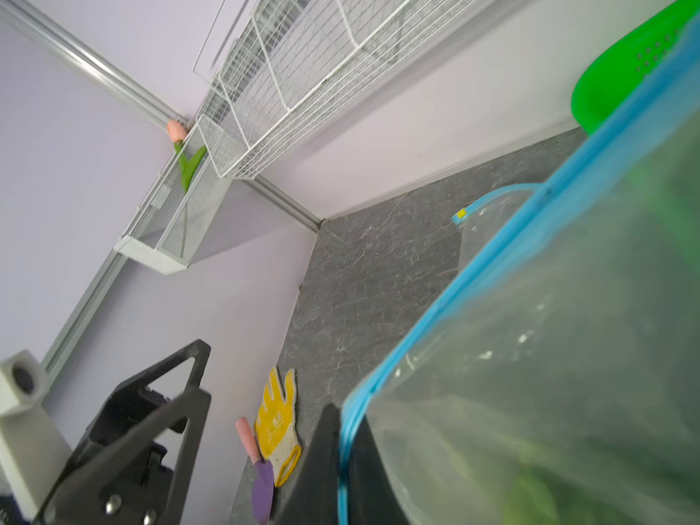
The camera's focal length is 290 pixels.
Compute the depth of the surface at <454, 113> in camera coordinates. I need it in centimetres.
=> approx. 48.3 centimetres
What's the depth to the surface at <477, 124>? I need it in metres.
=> approx. 0.490 metres
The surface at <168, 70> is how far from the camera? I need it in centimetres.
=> approx. 54.6 centimetres
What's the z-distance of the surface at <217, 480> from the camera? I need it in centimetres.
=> approx. 61.4 centimetres
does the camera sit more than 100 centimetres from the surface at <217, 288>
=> no
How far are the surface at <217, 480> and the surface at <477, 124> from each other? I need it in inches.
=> approx. 31.9 inches
